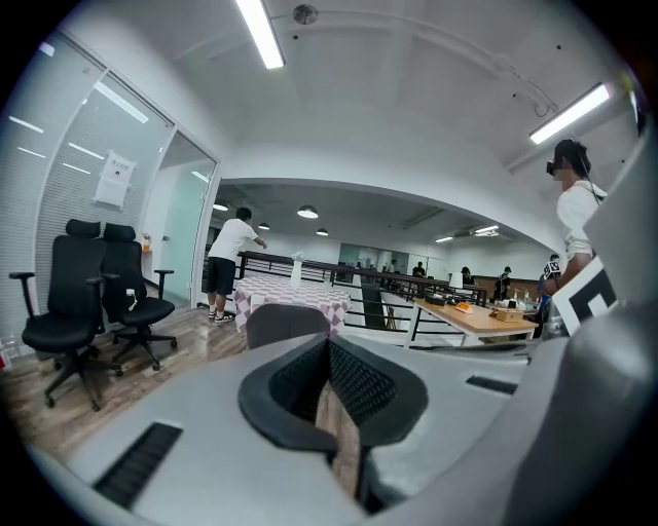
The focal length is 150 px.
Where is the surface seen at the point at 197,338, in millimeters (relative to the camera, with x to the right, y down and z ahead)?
(-1422, 857, 1293)

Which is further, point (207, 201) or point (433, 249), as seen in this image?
point (433, 249)

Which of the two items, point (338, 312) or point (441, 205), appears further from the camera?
point (441, 205)

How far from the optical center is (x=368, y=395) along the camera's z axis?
0.064m

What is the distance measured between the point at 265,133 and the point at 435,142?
9.409 feet

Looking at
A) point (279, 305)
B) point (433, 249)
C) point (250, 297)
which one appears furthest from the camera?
point (433, 249)

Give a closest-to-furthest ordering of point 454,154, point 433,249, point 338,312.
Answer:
point 338,312 < point 454,154 < point 433,249

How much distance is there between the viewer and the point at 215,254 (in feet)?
6.033

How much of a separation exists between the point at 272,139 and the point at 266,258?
1.982m

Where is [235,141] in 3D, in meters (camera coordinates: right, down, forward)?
(-1.649, -2.137, 2.127)

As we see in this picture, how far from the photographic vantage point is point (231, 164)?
2144 millimetres

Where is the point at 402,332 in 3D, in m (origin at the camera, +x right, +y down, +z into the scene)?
(1.070, 1.041, 1.994)

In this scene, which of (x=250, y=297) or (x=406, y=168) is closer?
(x=250, y=297)

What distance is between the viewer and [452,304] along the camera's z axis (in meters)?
1.473

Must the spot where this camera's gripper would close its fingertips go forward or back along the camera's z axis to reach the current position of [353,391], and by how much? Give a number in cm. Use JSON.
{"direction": "back", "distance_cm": 3.6}

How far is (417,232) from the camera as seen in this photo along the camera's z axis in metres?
4.811

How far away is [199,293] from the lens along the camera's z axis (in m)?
2.080

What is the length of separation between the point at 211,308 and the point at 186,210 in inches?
64.81

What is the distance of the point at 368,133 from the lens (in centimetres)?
198.2

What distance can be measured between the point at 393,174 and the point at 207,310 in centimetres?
349.9

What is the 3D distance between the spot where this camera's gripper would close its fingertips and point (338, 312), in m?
1.046

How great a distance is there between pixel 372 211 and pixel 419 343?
4.198 metres

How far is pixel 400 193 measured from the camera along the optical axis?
2.013 m

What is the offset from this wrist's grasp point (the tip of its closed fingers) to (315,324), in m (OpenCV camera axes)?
(-0.070, 0.253, 0.599)

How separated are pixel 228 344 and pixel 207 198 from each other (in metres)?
2.109

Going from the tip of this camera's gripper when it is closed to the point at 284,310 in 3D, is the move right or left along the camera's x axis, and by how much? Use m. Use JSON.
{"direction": "left", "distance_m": 0.204}

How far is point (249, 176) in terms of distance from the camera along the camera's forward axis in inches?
83.13
